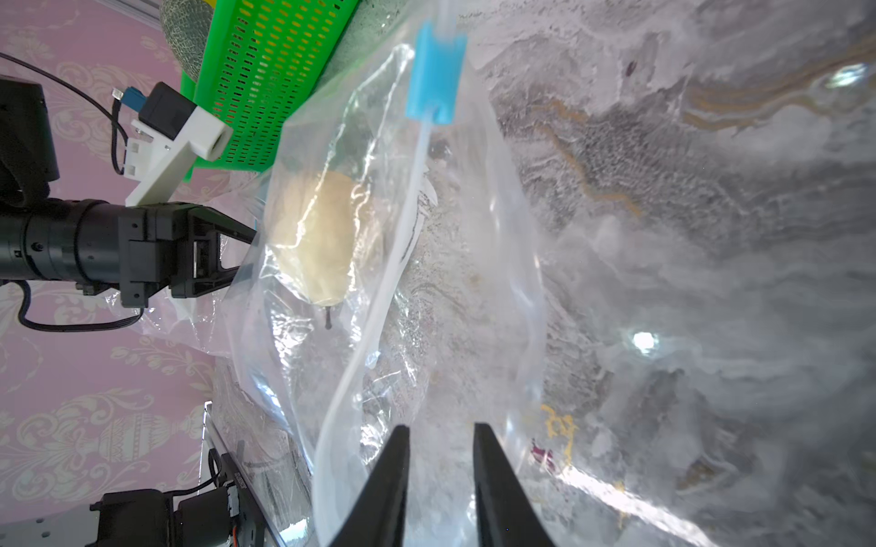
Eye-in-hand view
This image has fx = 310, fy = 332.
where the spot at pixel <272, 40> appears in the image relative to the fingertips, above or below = Above
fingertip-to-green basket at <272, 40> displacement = Left: 15.1 centimetres; up: 13.5 centimetres; forward: 26.5 centimetres
